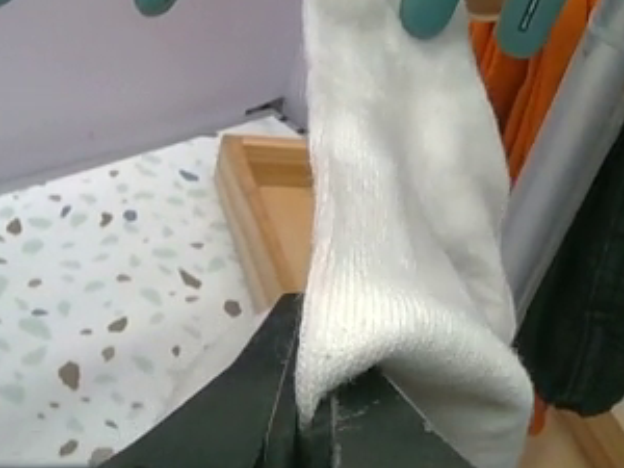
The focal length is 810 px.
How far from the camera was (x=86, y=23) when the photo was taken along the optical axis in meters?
0.708

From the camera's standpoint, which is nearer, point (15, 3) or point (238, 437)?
point (238, 437)

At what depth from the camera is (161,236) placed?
0.709 m

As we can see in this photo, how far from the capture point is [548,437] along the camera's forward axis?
0.618 meters

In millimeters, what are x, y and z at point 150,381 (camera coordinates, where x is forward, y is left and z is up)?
(580, 111, -102)

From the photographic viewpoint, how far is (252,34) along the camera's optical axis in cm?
86.4

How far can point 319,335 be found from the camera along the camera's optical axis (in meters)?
0.105

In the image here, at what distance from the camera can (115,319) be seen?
0.620 meters

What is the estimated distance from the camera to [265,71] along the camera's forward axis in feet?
3.000

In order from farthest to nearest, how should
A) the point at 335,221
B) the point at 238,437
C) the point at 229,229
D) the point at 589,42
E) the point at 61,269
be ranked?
the point at 229,229, the point at 61,269, the point at 589,42, the point at 335,221, the point at 238,437

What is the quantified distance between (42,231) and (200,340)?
6.60 inches

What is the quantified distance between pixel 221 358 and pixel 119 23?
0.324 metres

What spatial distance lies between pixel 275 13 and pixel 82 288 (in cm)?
38.5

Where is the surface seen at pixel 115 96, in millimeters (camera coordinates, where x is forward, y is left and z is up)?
(783, 187, 132)

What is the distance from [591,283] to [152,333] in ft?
1.202

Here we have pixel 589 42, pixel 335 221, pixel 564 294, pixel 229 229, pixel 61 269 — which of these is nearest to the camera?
pixel 335 221

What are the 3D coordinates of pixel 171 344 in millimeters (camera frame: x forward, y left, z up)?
(614, 103, -81)

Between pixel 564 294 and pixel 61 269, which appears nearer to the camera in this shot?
pixel 564 294

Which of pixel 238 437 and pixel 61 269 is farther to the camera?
pixel 61 269

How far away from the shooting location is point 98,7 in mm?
706

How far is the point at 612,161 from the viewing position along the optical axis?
1.042 feet

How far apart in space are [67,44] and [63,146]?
10.5cm

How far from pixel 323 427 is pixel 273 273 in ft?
1.786
